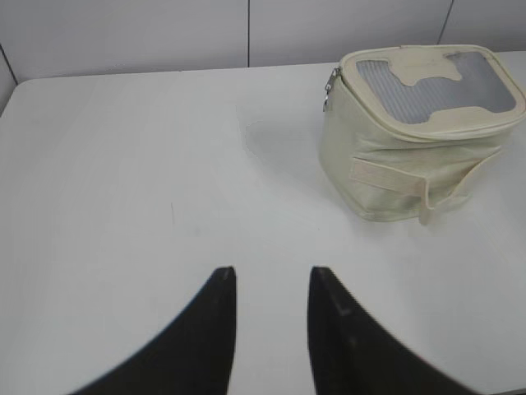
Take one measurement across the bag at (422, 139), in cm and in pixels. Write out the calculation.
Physical size ≈ 20.4 cm
Opposite edges: (422, 46), (422, 223)
Apparent size = 223 - 46 = 177 px
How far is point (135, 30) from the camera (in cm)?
66.0
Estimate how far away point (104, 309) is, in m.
0.382
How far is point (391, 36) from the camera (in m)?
0.773
